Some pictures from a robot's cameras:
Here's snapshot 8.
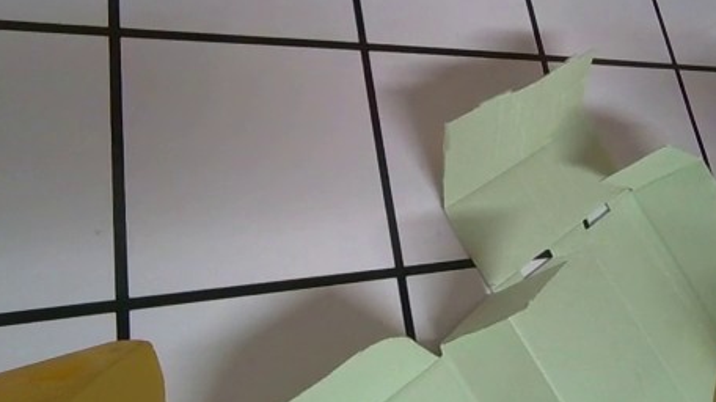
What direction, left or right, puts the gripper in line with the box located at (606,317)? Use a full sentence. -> In the photo, the box located at (606,317) is found to the right of the gripper.
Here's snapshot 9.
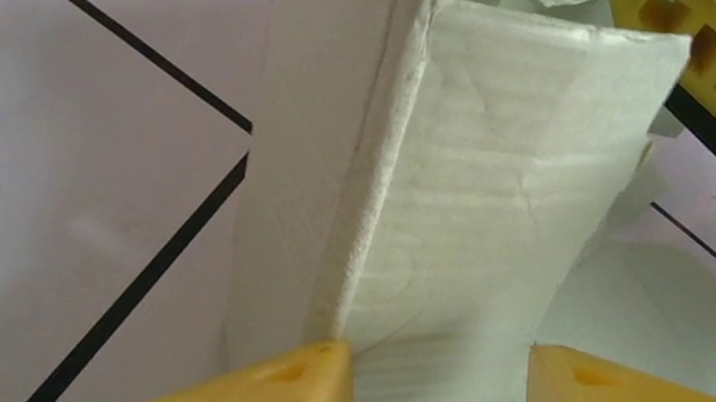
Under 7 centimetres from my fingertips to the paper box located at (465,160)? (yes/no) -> yes
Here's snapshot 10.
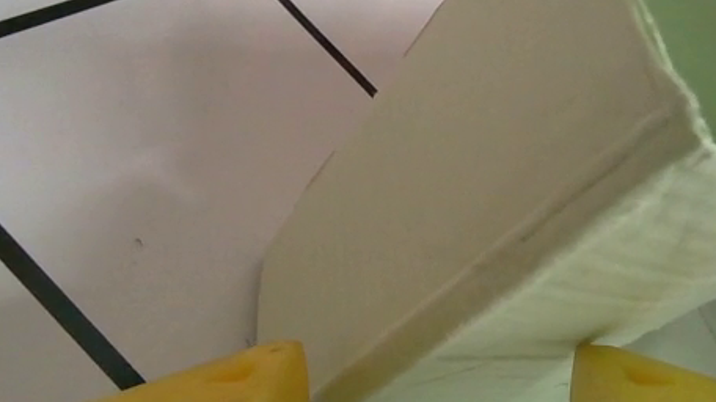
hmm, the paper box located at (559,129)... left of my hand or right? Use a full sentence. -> To bring the tool in line with the paper box located at (559,129), nudge it right.
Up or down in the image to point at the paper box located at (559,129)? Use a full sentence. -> In my own camera frame, to point at the paper box located at (559,129) I have to go up.
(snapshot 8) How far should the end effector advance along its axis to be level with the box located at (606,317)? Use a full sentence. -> Counting only the direction the gripper points, the box located at (606,317) is ahead of the jaw tips by 14.3 centimetres.
